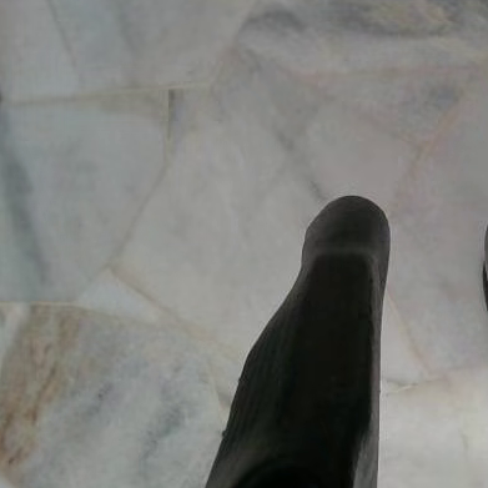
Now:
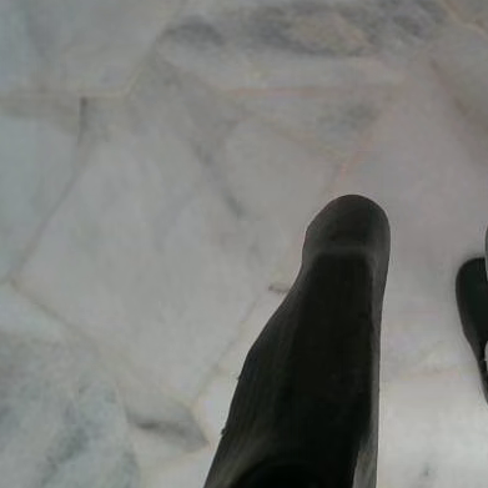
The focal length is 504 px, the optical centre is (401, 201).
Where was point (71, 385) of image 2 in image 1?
[167, 365]
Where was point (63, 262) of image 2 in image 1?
[156, 248]
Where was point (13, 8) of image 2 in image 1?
[107, 7]
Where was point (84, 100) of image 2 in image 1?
[172, 92]
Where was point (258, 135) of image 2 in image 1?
[340, 119]
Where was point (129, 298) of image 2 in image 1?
[218, 283]
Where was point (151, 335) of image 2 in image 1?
[240, 318]
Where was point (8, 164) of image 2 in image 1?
[105, 155]
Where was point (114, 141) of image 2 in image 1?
[201, 130]
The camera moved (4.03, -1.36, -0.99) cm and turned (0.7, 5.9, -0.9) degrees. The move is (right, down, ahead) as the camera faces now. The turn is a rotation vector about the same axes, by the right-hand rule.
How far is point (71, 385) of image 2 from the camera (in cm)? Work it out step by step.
Same point in image 1: (167, 365)
Lens distortion: small
With the camera's turn undone = (167, 365) rotated by (-0.7, -5.9, 0.9) degrees = (97, 377)
Shift in x = 97 − 71 = 26 px
Pixels from centre = 97 − 401 = -304 px
Depth = (focal length × move right − pixels from centre × move ahead) ÷ shift = (504 × 4.03 − (-304) × (-0.99)) ÷ 26 = (2031.12 − 300.96) ÷ 26 = 1730.16 ÷ 26 = 66.5 cm
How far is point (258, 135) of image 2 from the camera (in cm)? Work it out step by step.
Same point in image 1: (340, 119)
Lens distortion: small
With the camera's turn undone = (340, 119) rotated by (-0.7, -5.9, 0.9) degrees = (288, 123)
Shift in x = 288 − 258 = 30 px
Pixels from centre = 288 − 401 = -113 px
Depth = (focal length × move right − pixels from centre × move ahead) ÷ shift = (504 × 4.03 − (-113) × (-0.99)) ÷ 30 = (2031.12 − 111.87) ÷ 30 = 1919.25 ÷ 30 = 64.0 cm
